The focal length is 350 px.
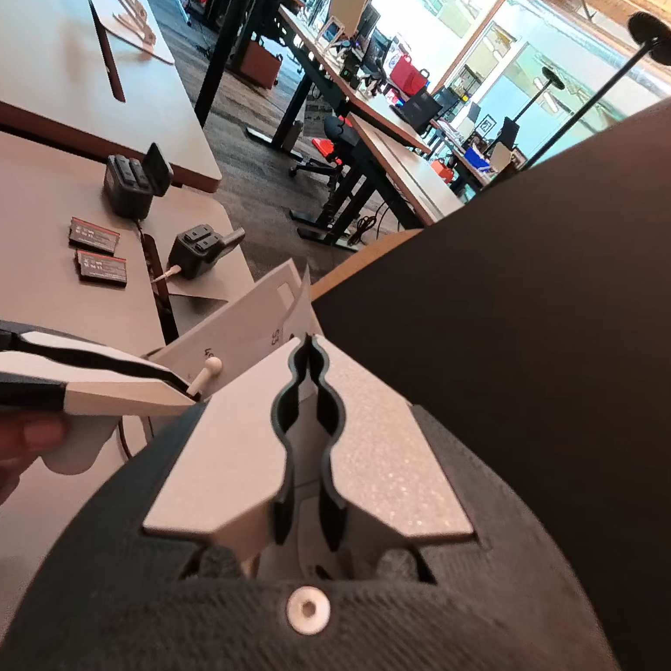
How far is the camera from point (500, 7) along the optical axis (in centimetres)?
561.3

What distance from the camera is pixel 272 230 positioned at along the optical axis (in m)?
2.261

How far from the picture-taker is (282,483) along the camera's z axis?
6.9cm

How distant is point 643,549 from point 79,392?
23.3 cm

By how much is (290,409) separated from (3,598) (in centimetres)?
29.9

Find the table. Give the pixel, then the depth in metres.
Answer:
(5, 176), 0.442 metres

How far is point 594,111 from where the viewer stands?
5.461 meters

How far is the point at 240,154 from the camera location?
266.4 centimetres

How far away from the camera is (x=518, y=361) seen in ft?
0.535

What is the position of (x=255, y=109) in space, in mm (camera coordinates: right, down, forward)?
(-788, -2092, 3486)

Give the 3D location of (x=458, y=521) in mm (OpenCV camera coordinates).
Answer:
(23, 36, 65)

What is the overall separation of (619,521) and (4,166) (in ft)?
2.262

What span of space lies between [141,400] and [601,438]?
8.04 inches

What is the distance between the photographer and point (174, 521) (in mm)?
60

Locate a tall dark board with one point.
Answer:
[548, 311]

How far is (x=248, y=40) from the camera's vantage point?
3.650 meters
